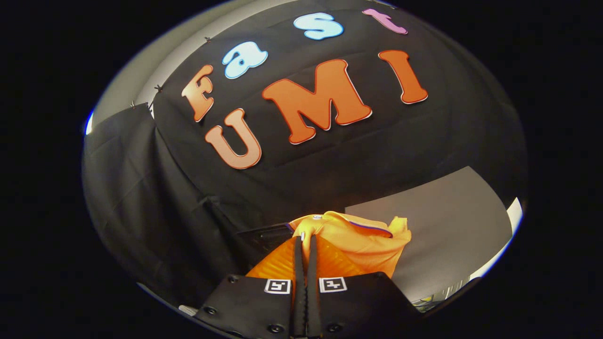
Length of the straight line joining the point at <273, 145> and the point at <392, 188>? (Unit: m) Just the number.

0.680

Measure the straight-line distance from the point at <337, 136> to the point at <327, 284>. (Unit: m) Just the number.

0.632

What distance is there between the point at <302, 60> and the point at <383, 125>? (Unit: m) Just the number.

0.473

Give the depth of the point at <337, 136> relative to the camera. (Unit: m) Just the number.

0.629

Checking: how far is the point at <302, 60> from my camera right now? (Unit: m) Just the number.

0.449

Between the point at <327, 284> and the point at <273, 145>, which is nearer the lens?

point at <327, 284>

